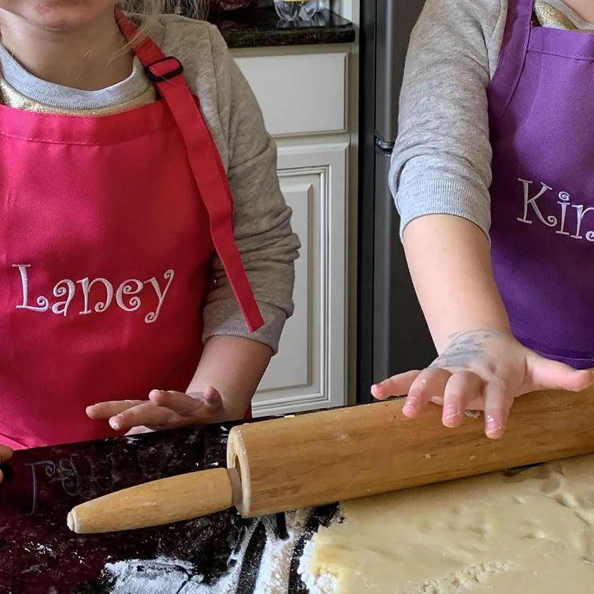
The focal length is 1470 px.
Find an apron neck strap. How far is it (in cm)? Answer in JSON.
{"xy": [199, 161], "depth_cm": 98.7}
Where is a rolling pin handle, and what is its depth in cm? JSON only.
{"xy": [159, 501], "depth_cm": 77.9}
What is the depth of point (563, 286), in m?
1.05
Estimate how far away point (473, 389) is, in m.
0.82
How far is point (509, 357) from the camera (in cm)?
85.0
